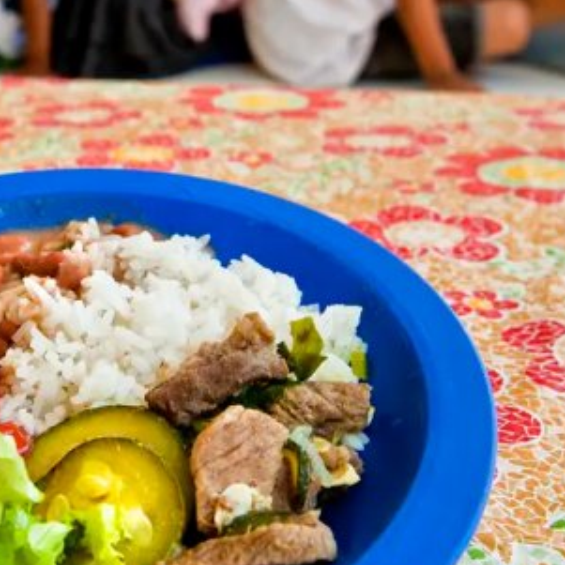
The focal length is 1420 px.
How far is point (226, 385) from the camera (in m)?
0.37
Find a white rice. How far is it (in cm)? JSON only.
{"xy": [139, 323], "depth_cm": 41.8}
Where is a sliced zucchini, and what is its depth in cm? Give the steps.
Position in the image: (113, 430)
Endpoints: (38, 438), (184, 445)
Apparent size = sqrt((184 - 38)^2 + (445 - 438)^2) = 146 px
Real size ≈ 3.7 cm
Depth = focal length * real size / apparent size = 1420 * 3.7 / 146 = 36.0 cm
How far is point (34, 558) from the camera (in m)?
0.31
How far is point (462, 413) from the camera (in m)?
0.35
